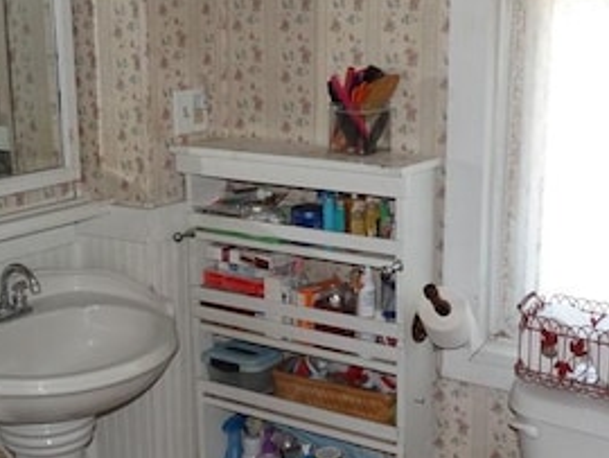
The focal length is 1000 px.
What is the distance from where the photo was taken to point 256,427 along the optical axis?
9.16 ft

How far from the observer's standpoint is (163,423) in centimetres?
269

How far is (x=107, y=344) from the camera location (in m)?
2.50

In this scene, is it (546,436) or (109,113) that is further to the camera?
(109,113)

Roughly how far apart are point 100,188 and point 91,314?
369 millimetres

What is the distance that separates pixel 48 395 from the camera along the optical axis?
209cm

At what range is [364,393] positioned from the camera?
98.6 inches

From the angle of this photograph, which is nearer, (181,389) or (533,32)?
(533,32)

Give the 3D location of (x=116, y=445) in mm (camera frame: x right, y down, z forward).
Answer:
(-525, 604, 2758)

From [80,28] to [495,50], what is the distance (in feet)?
3.53

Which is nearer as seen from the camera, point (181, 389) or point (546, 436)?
point (546, 436)

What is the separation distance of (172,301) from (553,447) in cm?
108

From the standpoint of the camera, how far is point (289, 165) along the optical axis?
243 cm

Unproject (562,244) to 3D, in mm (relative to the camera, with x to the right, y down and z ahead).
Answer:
(612, 38, 2357)

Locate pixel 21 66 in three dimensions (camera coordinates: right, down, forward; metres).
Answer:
(-0.71, -0.41, 2.53)

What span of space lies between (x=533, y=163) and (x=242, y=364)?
3.03ft

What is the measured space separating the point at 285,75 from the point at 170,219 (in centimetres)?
48

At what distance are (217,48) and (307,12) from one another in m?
0.30

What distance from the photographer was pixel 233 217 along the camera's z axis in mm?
2578

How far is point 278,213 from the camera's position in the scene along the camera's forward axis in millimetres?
2568

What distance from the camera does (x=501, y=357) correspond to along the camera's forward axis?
241cm
